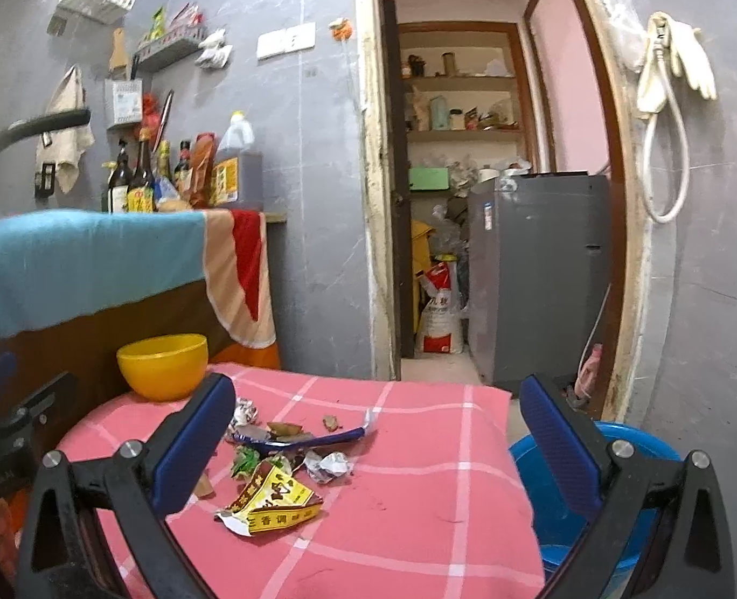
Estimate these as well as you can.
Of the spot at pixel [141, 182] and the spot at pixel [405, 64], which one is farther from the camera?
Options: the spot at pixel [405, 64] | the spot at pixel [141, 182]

the spot at pixel [405, 64]

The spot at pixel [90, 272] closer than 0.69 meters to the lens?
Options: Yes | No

Yes

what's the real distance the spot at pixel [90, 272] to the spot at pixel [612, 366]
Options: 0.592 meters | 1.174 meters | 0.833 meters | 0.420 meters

1.174 meters

